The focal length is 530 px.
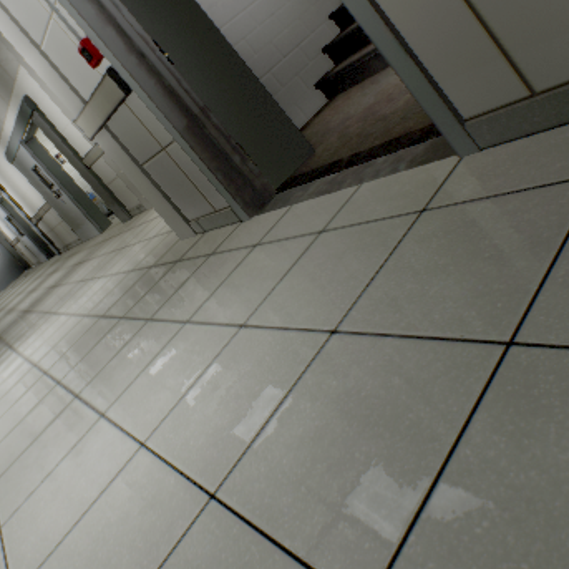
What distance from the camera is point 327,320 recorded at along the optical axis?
155cm

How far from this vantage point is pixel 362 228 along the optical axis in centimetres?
189

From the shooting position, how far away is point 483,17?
4.70 ft

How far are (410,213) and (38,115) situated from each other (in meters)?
6.87

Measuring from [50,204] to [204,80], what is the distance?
8.31m

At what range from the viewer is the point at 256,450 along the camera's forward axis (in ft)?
4.29

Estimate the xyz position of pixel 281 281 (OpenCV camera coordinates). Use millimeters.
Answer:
(-23, -23, 1991)

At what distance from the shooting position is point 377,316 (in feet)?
4.63

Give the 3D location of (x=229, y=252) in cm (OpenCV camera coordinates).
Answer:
(-29, -17, 272)

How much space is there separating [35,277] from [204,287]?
433 inches

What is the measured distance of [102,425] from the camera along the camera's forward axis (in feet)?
6.67

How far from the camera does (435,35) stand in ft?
5.07

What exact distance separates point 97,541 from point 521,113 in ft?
5.37

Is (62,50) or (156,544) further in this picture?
(62,50)

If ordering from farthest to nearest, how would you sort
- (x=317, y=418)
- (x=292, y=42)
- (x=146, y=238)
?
(x=146, y=238) > (x=292, y=42) > (x=317, y=418)

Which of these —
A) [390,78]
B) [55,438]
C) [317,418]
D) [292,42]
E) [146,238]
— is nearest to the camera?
[317,418]

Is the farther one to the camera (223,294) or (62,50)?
(62,50)

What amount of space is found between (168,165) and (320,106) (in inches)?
67.7

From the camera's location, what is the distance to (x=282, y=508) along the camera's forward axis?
1114 mm

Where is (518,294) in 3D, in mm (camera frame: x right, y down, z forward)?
(447, 7, 1153)

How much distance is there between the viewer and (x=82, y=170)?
743 cm

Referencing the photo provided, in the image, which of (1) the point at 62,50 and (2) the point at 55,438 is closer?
(2) the point at 55,438

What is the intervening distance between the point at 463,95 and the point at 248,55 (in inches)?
107
